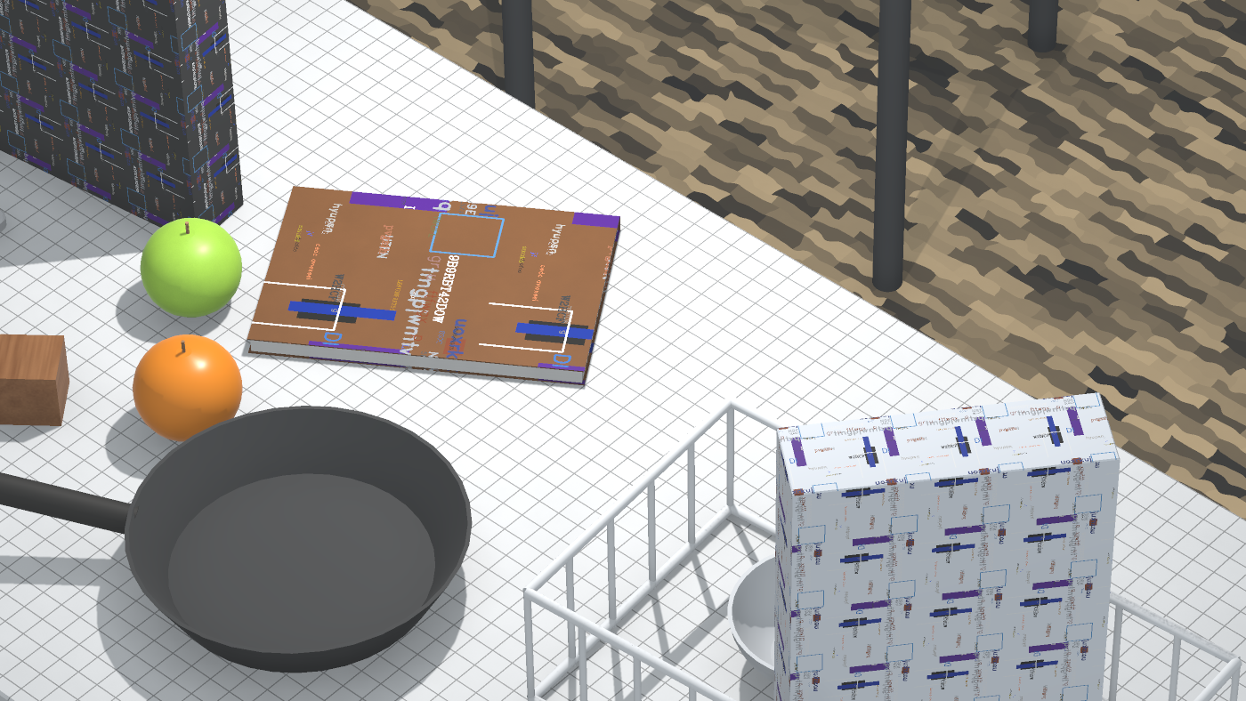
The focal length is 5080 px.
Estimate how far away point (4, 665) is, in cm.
347.5
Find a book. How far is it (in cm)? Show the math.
Pixel: (436, 286)
Endpoints: (268, 268), (603, 301)
Size in the image = √((603 − 268)² + (301 − 268)²) = 337 px
True size ≈ 25.0 cm
Depth = focal length × true size ÷ size in the image = 5080 × 25.0 ÷ 337 = 376.9 cm
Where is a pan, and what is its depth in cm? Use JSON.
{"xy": [286, 534], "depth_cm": 355.8}
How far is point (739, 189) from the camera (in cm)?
483.6
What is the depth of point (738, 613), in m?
3.455
